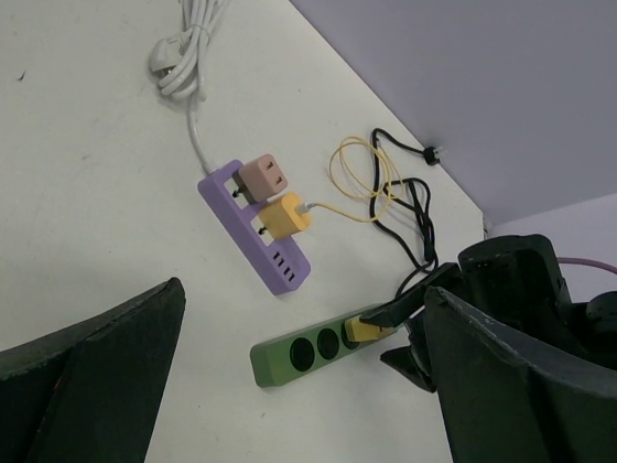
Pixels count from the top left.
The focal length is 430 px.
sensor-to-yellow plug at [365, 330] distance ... 0.52 m
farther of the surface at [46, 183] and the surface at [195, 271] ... The surface at [195, 271]
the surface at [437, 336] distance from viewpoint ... 0.13 m
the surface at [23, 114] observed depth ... 0.37 m
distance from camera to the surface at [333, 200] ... 0.63 m
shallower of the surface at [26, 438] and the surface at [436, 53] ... The surface at [26, 438]
